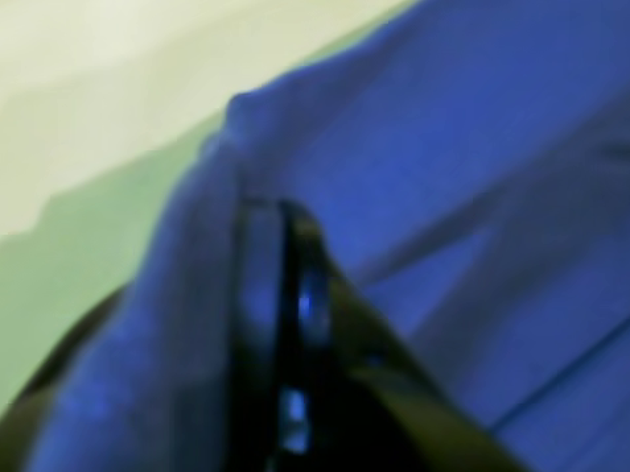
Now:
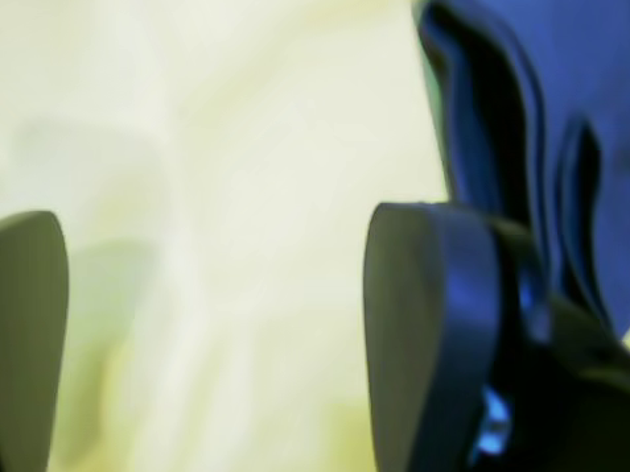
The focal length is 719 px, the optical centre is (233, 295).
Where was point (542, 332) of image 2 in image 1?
on the gripper
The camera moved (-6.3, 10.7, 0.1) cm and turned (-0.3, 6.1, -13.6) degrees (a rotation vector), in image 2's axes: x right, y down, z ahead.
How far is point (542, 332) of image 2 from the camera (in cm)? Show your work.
Match in image 1: it moves with the camera, so can't triangulate
Depth by eye ≈ 8.2 cm
